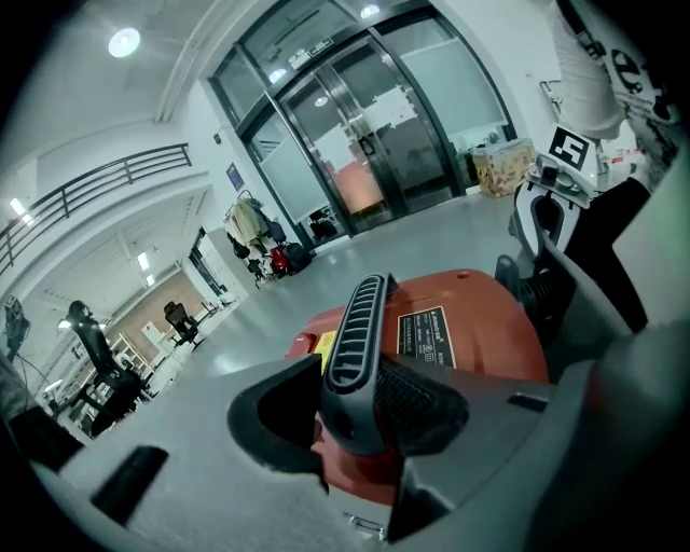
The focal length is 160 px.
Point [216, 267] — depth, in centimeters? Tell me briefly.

Point [216, 267] has a depth from the camera of 330.6 cm.

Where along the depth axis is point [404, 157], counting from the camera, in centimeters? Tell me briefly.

Relative to the camera, point [404, 157] sits at a depth of 171.7 cm.

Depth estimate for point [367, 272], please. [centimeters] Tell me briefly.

The depth of point [367, 272] is 128.1 cm.

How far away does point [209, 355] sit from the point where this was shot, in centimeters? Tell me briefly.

Measured from the camera, point [209, 355] is 144.2 cm away.

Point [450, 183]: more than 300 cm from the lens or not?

No

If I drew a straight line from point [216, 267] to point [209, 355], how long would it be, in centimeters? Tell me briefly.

The distance separating point [216, 267] and point [209, 355] is roughly 264.9 cm.

